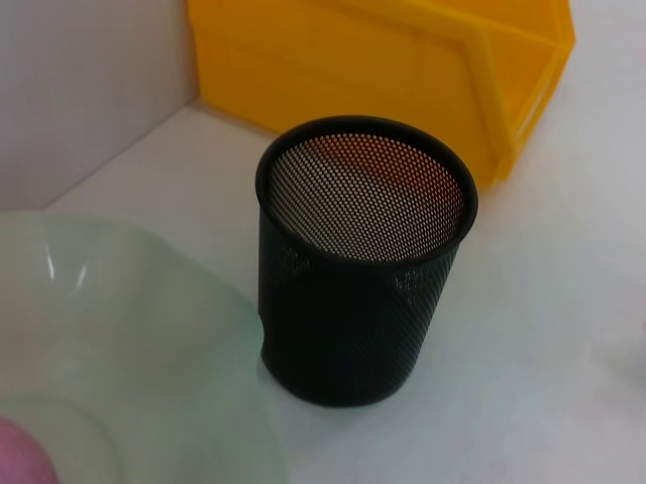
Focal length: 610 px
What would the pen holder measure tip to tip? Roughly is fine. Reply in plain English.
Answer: The object referred to as the pen holder is roughly 13 cm long.
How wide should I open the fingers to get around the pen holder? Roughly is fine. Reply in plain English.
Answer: The width across the pen holder works out to 8 cm.
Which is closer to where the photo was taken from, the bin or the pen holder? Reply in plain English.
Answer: For the bin versus the pen holder, closer to the camera is the pen holder.
